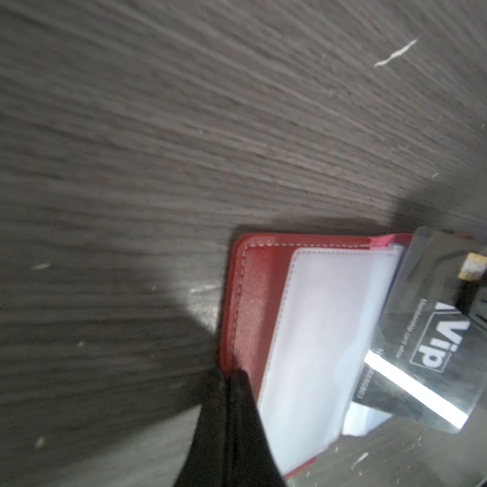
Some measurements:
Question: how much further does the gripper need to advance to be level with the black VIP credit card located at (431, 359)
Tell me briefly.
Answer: About 2.2 centimeters.

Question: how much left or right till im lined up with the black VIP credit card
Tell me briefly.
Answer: Probably 9.3 centimeters right.

